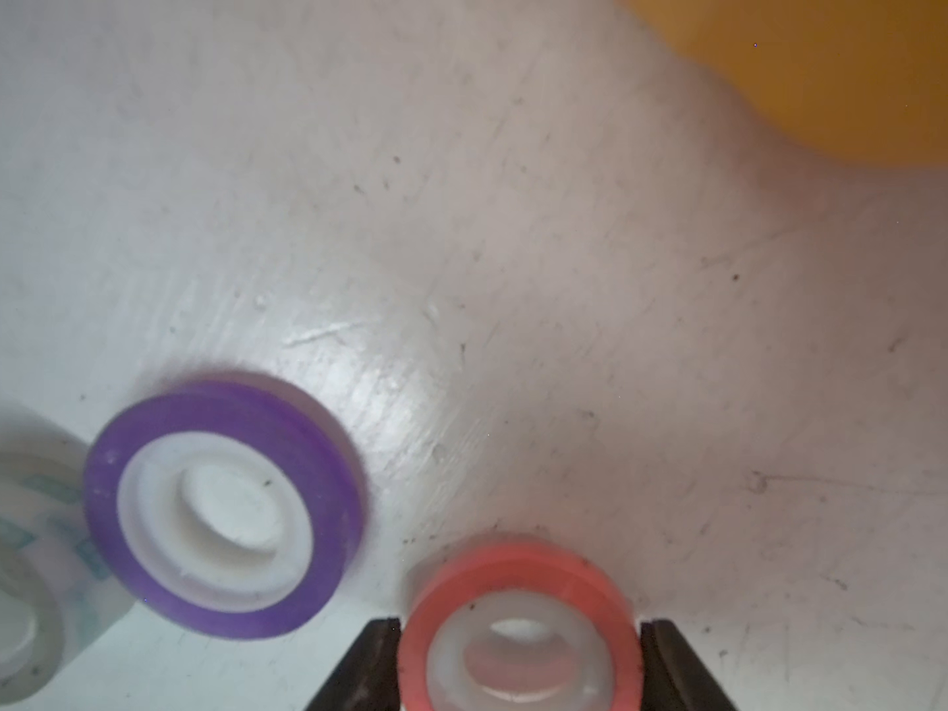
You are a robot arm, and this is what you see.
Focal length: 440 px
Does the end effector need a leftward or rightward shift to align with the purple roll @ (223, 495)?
Aligning the TCP with the purple roll @ (223, 495) requires a shift to the left.

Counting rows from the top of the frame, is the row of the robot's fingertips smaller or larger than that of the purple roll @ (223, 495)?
The row number is larger for the robot's fingertips.

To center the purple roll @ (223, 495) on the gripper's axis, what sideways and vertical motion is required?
To line the gripper up with the purple roll @ (223, 495) in its own frame, it should move 6.9 cm to the left and 2.5 cm up.

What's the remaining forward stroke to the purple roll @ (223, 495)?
The remaining forward travel before the fingers are even with the purple roll @ (223, 495) is 1.5 cm.

